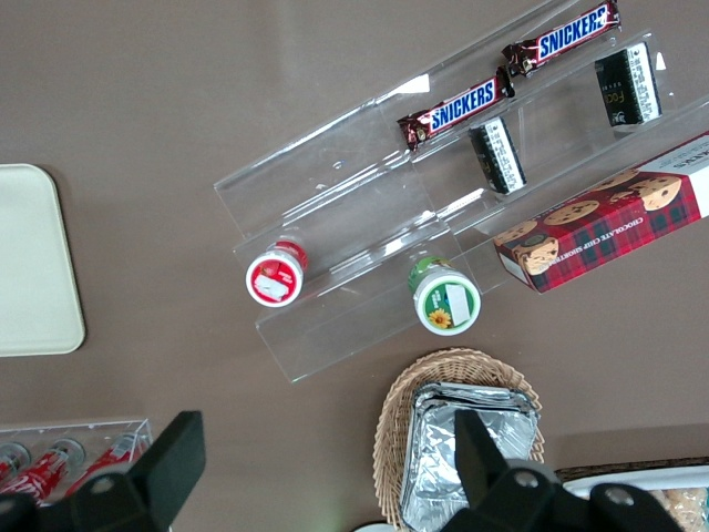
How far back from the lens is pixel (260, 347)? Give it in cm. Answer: Along the camera's viewing axis, pixel (260, 347) is 62.0 cm out.
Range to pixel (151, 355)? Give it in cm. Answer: The estimated depth of pixel (151, 355) from the camera is 62.2 cm.
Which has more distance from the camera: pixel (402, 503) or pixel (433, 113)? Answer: Of pixel (433, 113) and pixel (402, 503), the one farther from the camera is pixel (402, 503).
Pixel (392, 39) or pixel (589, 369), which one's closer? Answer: Weighing pixel (589, 369) against pixel (392, 39) for camera distance, the nearer is pixel (392, 39).
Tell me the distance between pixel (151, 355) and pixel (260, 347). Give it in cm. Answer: Straight-line distance, pixel (151, 355) to pixel (260, 347): 15.4 cm.
